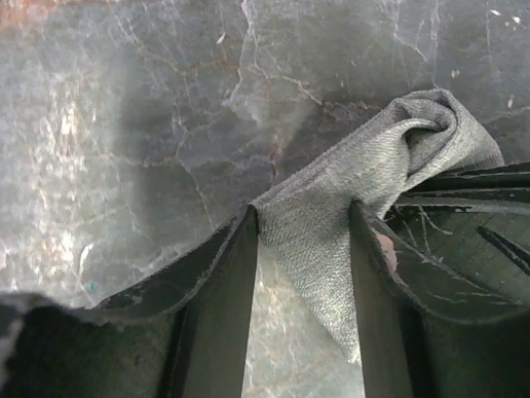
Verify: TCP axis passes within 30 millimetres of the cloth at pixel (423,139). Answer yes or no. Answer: no
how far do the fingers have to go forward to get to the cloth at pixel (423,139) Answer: The cloth at pixel (423,139): 1.2 centimetres.
